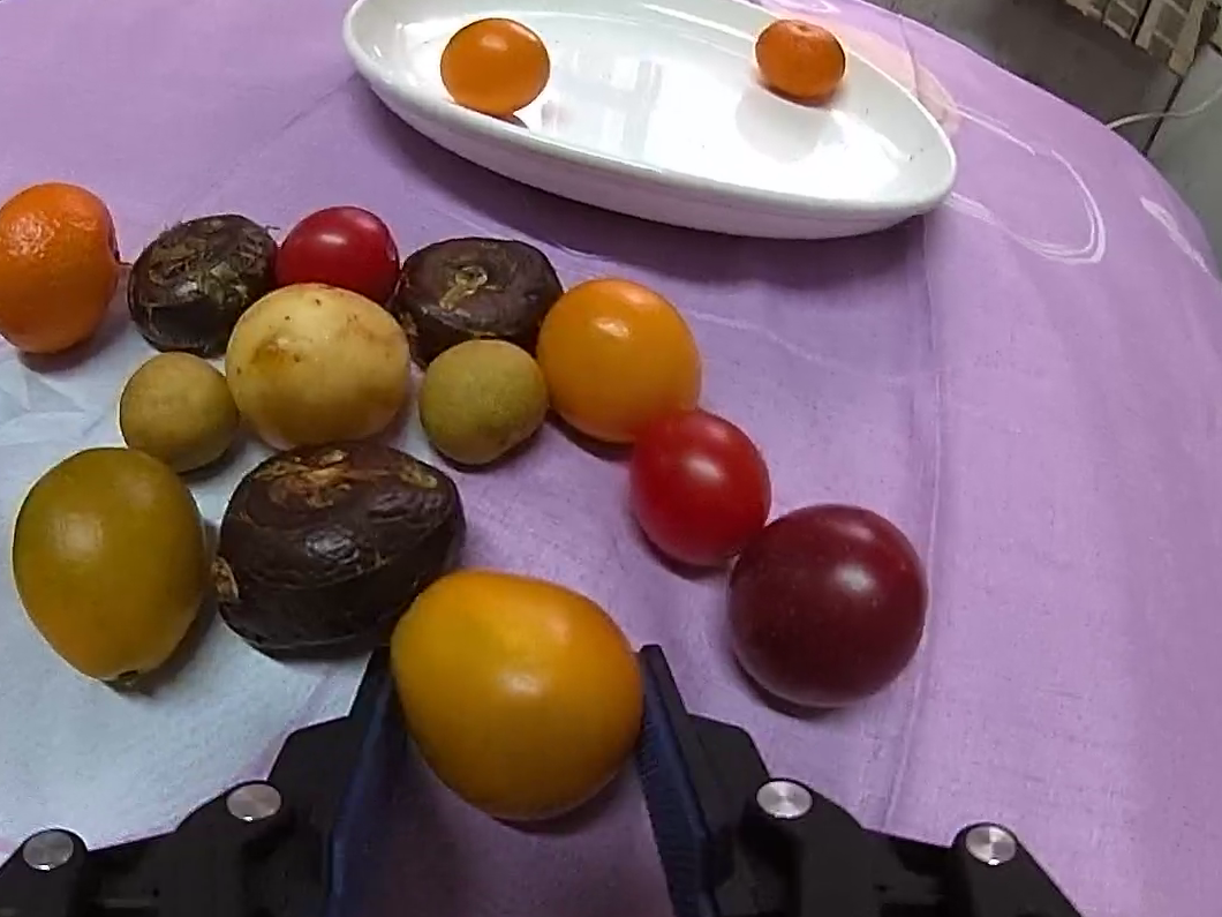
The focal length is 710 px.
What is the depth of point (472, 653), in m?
0.100
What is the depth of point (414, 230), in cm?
20.0
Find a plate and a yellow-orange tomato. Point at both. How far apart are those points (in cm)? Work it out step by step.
Plate: at (654, 117), depth ≈ 25.4 cm
Yellow-orange tomato: at (519, 690), depth ≈ 9.7 cm
Gap in the image plane ≈ 18.5 cm
Depth gap = 25.4 - 9.7 = 15.7 cm
Total distance = √(gap in the image plane² + depth gap²) = √(18.5² + 15.7²) = 24.3 cm
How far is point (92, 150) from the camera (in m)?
0.220
